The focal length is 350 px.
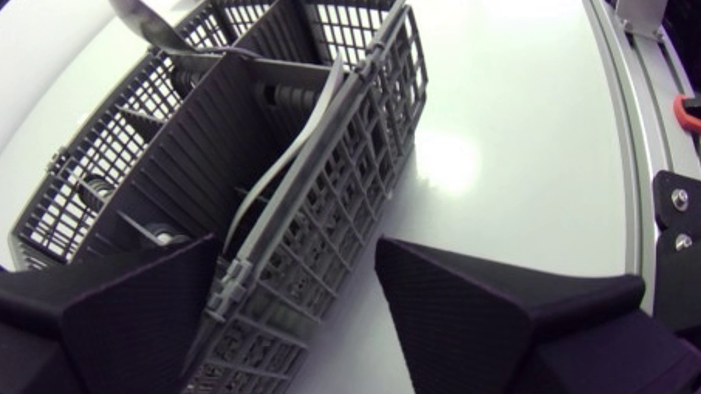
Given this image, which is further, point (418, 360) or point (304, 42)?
point (304, 42)

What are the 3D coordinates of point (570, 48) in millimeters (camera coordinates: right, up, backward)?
(223, 135, -273)

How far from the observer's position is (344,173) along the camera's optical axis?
0.153m

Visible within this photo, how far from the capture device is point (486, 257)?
8.06 inches

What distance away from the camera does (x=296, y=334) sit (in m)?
0.157

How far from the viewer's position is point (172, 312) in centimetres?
7.2

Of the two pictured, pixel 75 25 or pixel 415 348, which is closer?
pixel 415 348

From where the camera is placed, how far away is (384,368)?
0.183 m

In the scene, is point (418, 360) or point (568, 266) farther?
point (568, 266)

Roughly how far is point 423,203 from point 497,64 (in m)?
0.155

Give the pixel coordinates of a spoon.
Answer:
[146,20]

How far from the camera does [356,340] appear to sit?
0.194 m

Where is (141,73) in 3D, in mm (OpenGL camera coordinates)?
(-135, 80, -189)

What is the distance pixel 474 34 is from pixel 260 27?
229 millimetres

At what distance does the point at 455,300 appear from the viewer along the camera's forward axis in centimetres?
6.6

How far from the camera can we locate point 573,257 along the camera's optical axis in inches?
7.49

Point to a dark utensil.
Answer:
(297, 8)

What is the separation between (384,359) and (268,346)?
7.8cm
